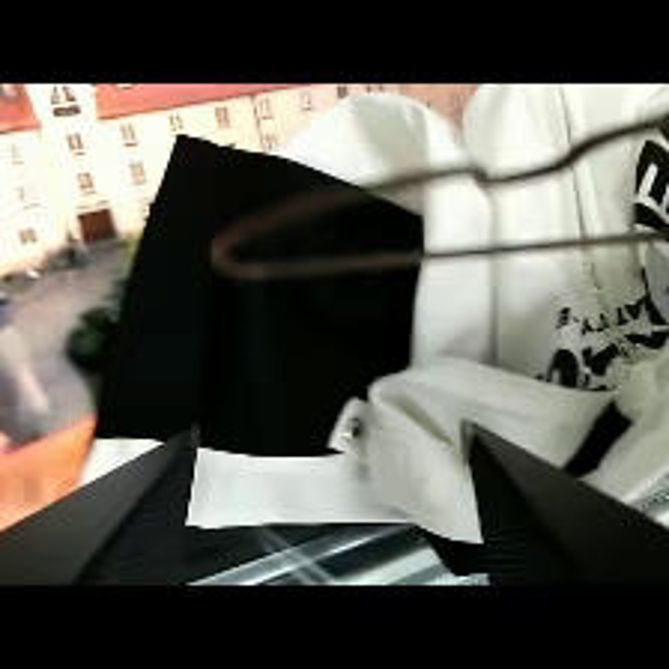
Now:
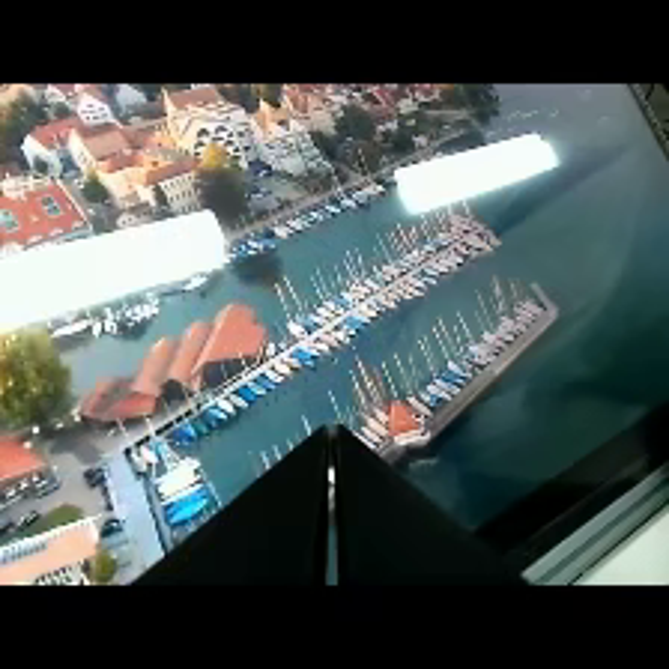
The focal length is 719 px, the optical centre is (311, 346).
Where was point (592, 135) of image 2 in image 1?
out of view
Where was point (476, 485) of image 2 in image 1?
out of view
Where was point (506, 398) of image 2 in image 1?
out of view
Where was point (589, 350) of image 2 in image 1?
out of view
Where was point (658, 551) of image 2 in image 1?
out of view
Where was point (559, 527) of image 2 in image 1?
out of view
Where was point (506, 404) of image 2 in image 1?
out of view
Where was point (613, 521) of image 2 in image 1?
out of view
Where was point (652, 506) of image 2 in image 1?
out of view
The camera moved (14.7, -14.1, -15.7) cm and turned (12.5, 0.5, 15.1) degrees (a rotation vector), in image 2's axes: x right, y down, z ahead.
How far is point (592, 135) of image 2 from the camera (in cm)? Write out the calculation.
In image 1: out of view, so can't triangulate
Depth ≈ 92.7 cm
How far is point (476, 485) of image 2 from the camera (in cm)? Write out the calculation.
In image 1: out of view, so can't triangulate
Depth ≈ 70.7 cm
